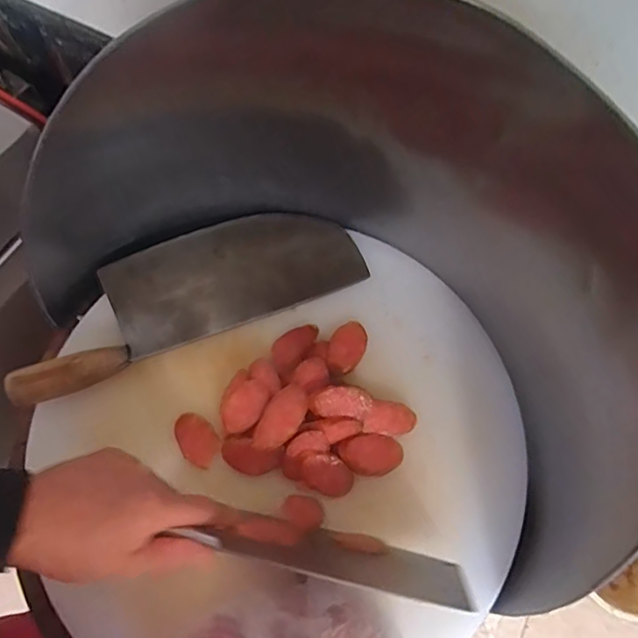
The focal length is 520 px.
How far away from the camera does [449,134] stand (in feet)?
1.400

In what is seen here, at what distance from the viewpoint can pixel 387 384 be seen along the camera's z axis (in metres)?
0.487

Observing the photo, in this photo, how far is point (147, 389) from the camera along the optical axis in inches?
18.23

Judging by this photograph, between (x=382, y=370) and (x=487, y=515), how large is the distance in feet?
0.500

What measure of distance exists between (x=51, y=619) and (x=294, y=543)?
216mm

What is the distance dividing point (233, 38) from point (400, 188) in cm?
21.1

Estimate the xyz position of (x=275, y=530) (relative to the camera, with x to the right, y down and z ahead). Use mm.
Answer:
(-33, 162, 399)

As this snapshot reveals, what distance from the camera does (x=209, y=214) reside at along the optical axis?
1.703ft

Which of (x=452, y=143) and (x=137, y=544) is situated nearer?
(x=137, y=544)

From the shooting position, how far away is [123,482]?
1.136 feet

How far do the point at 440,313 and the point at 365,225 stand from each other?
0.115 meters

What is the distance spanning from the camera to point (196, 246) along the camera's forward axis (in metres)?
0.507

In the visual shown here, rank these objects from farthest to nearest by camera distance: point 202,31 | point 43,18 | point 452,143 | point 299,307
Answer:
point 43,18
point 299,307
point 452,143
point 202,31

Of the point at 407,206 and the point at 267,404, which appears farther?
the point at 407,206

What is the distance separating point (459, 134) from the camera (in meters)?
0.425

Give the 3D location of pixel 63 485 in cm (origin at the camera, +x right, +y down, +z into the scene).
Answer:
(-16.6, 10.8, 33.9)

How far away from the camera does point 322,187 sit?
0.492m

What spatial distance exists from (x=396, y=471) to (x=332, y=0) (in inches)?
14.35

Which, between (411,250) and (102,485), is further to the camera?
(411,250)

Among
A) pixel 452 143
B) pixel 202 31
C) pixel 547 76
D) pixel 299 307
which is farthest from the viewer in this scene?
pixel 299 307

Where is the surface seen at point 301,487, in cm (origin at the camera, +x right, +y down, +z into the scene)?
(-1.5, 14.3, 44.2)

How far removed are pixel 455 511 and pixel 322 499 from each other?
0.381 ft

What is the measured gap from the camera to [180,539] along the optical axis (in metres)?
0.358
